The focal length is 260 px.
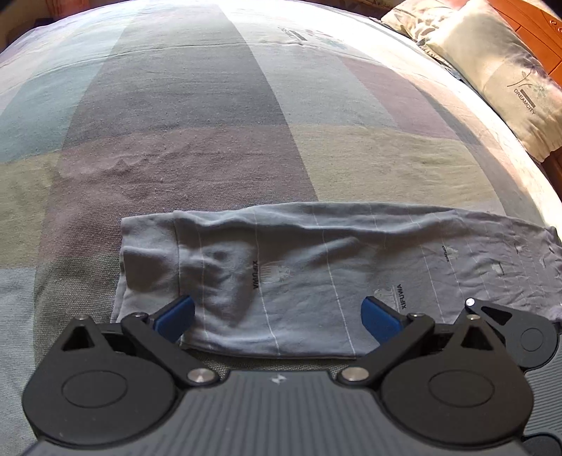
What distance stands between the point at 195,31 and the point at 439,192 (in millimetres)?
500

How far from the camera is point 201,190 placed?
19.4 centimetres

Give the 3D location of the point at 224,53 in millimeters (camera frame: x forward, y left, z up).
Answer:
(320, 82, 277)

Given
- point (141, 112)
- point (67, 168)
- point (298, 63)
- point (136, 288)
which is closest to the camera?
point (136, 288)

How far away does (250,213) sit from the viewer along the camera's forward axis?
0.18 m

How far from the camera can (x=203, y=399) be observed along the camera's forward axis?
4.9 centimetres

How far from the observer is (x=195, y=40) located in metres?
0.34

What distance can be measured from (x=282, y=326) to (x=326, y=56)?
18.08 inches

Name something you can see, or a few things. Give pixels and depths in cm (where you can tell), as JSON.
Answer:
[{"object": "bed", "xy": [197, 116], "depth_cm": 23.5}, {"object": "orange-brown wooden headboard", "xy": [527, 21]}, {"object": "cream pillow", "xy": [506, 77]}]

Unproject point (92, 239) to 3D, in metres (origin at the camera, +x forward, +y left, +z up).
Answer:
(0.155, 0.135, -0.003)

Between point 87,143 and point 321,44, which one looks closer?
point 87,143

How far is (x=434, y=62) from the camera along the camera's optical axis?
0.72m

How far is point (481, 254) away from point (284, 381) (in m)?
0.31

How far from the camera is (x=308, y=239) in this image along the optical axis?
0.19 metres

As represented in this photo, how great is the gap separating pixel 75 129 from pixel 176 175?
0.482ft

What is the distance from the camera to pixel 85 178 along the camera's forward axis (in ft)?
0.57

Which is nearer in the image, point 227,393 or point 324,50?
point 227,393

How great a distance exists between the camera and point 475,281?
0.725 feet
